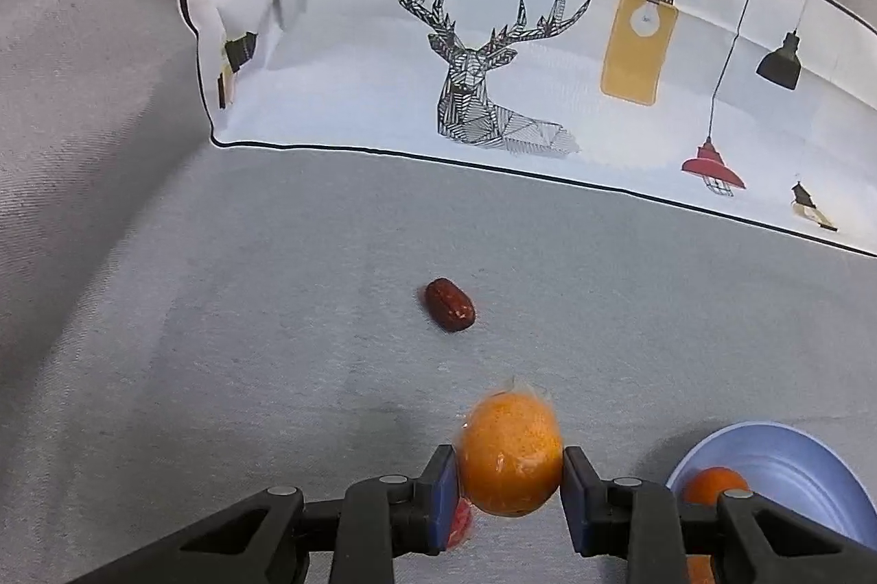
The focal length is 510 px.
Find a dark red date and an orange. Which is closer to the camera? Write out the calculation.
Dark red date: at (449, 306), depth ≈ 27.7 cm
Orange: at (510, 445), depth ≈ 13.8 cm
Compare the depths: 13.8 < 27.7
Answer: orange
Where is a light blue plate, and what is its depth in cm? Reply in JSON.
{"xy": [788, 466], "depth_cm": 28.4}
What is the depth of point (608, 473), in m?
0.263
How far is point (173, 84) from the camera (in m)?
0.225
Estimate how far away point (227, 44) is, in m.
0.285
